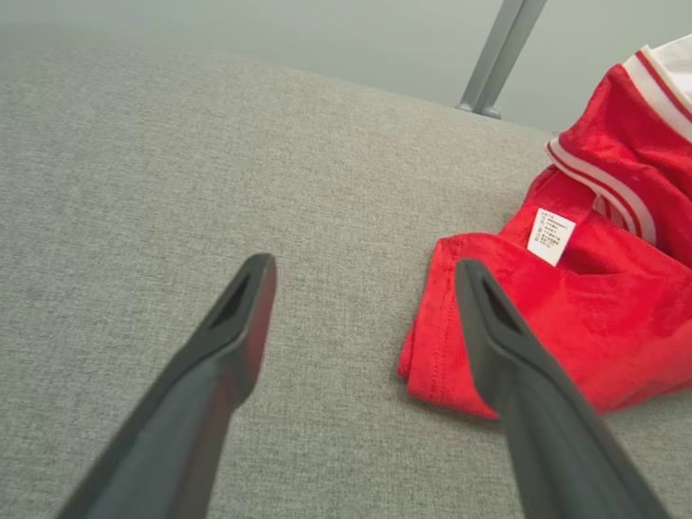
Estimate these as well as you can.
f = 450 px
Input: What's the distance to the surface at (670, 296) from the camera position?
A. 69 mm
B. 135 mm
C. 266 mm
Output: C
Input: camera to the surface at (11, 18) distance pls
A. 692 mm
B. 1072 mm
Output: A
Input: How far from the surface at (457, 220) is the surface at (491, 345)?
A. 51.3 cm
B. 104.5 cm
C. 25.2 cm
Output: C
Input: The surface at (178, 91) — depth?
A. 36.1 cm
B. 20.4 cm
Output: A
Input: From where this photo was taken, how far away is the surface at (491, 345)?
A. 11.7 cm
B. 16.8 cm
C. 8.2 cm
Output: C
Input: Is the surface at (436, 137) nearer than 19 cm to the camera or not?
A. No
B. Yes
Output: A
